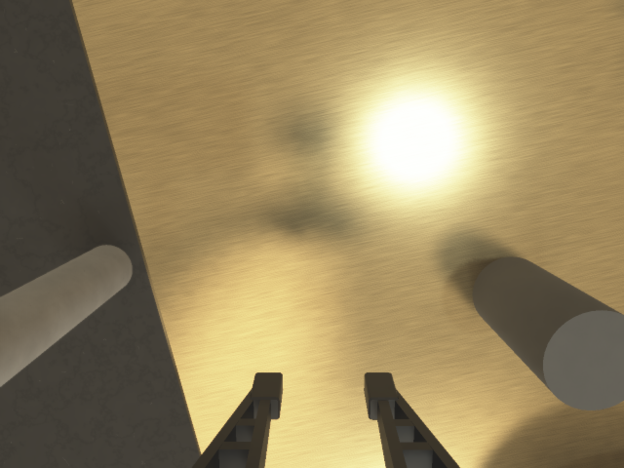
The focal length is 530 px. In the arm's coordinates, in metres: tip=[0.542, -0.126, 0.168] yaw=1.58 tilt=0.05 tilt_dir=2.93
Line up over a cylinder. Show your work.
Cylinder: at (555, 331)
Going straight down, the gripper lands at: (318, 280)
Gap right in the image ≈ 0.085 m
Gap up in the image ≈ 0.004 m
Image right, in the arm's axes = (cos(yaw), sin(yaw)) = (cos(1.58), sin(1.58)) = (-0.009, 1.000)
Image up, in the arm's axes = (-sin(yaw), cos(yaw)) = (-1.000, -0.009)
Move = gap right · image right + gap up · image up = 0.085 · (-0.009, 1.000) + 0.004 · (-1.000, -0.009) = (-0.005, 0.085) m
Goal = tip + move = (0.542, -0.126) + (-0.005, 0.085) = (0.537, -0.041) m
Distance to move = √((-0.005)² + 0.085²) = 0.085 m
Lined up already (within 0.02 m)? 0.085 ≥ 0.02, so no
